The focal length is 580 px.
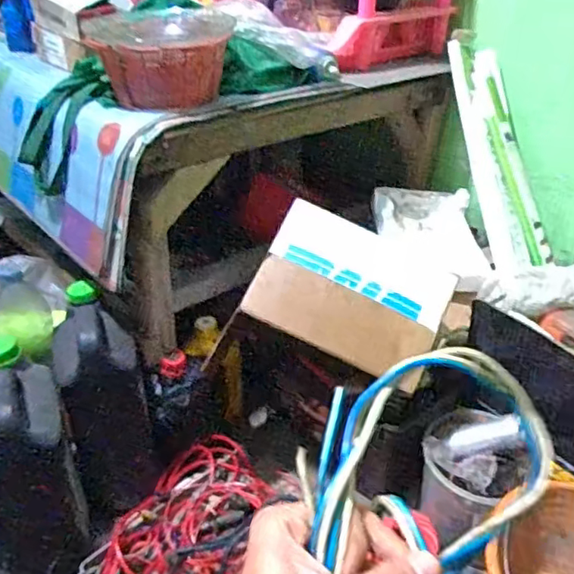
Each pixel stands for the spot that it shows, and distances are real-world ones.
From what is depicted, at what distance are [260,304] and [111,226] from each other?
23.2cm

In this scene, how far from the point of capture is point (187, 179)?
2.693ft

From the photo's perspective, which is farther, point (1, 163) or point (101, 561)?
point (1, 163)

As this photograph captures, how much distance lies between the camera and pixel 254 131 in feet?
2.875

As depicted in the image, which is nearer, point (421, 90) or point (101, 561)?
point (101, 561)

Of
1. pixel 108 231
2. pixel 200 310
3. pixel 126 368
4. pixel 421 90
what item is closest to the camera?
pixel 108 231

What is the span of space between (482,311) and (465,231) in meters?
0.312

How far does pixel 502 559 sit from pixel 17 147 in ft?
3.063

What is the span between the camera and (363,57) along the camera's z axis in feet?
3.278

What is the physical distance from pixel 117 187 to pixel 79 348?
0.239m

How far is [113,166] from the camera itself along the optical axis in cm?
78.1

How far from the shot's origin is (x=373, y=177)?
3.830 feet

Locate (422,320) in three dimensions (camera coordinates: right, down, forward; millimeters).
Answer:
(192, 47, 809)

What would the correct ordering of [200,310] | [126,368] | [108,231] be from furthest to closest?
[200,310] > [126,368] > [108,231]

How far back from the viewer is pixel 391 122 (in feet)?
3.646

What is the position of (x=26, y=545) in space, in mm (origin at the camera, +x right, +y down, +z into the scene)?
(-360, 356, 848)

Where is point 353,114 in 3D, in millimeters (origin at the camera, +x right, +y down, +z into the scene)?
(123, -319, 1039)

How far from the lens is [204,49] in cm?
78.8

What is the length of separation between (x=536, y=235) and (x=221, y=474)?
69.8 centimetres

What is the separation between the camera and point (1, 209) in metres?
1.237

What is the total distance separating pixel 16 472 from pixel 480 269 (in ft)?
2.635

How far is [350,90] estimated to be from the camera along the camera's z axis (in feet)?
3.234

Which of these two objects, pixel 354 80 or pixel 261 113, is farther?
pixel 354 80
